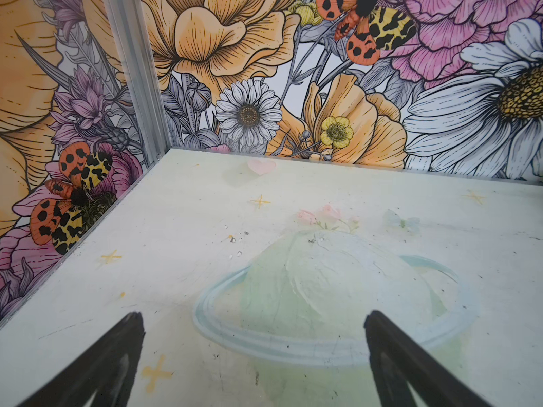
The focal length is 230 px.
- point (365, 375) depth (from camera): 18.9 cm.
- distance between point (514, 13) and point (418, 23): 11.2 cm.
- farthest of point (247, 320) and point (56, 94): Point (56, 94).
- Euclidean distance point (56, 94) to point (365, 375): 43.2 cm.
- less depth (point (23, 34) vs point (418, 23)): Point (23, 34).
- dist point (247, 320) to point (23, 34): 36.3 cm.
